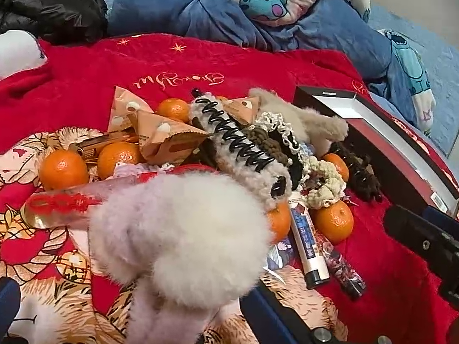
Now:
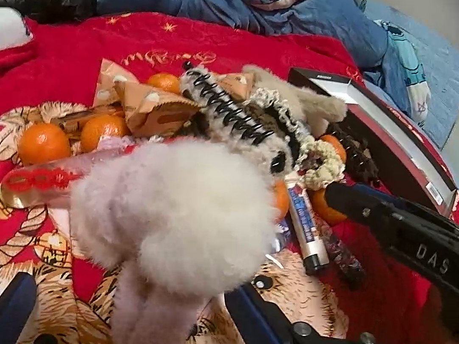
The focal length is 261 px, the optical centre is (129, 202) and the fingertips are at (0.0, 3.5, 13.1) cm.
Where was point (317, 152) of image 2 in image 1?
[319, 172]
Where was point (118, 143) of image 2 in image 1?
[132, 170]
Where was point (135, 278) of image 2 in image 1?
[148, 293]
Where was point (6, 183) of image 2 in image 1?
[28, 205]
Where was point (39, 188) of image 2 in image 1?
[60, 211]
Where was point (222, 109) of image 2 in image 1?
[228, 136]
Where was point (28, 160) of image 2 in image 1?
[49, 185]
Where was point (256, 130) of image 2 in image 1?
[259, 157]
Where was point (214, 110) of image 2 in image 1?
[221, 137]
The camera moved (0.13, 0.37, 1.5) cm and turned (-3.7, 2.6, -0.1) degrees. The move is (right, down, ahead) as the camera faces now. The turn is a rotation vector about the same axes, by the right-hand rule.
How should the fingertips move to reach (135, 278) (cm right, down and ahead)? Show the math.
In image 1: (148, 293)
Lens distortion: small
Without the rotation = (148, 293) rotated by (3.7, -2.6, 0.1) degrees = (136, 274)
Shift in y = 274 − 278 = -4 px, too small to triangulate
Estimated depth ≈ 10.5 cm
Right of the camera = (x − centre x) × depth / focal length = (135 − 129) × 10.5 / 261 = 0.2 cm
Down from the camera = (y − centre y) × depth / focal length = (278 − 202) × 10.5 / 261 = 3.1 cm
From the fingertips = (right, down, depth) − fingertips = (0.2, 3.1, 10.5) − (0.0, 3.5, 13.1) = (0.2, -0.4, -2.6) cm
If I closed now, would that point be between the fingertips? maybe
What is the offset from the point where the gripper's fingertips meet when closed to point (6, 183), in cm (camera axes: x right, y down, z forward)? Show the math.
In image 1: (28, 205)
Lens distortion: too large to triangulate
Estimated depth ≈ 15.4 cm
Right of the camera ≈ -7.9 cm
Down from the camera ≈ -1.2 cm
From the fingertips = (right, down, depth) − fingertips = (-7.9, -1.2, 15.4) − (0.0, 3.5, 13.1) = (-7.9, -4.7, 2.3) cm
If I closed now, would that point be between the fingertips? no
